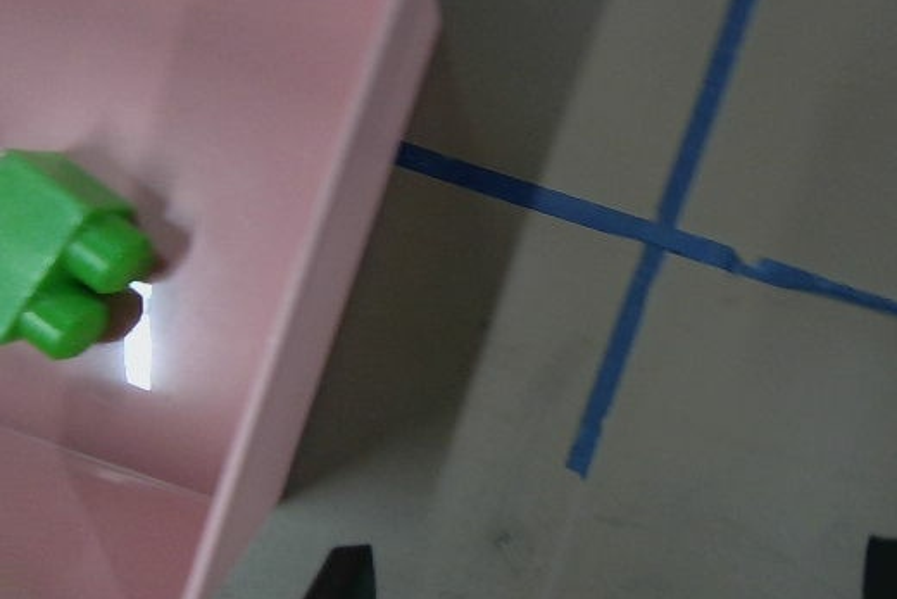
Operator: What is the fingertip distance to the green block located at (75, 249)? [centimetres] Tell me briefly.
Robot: 24.1 cm.
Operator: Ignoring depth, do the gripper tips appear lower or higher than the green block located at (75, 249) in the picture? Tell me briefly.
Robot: In the picture, the gripper tips appear lower than the green block located at (75, 249).
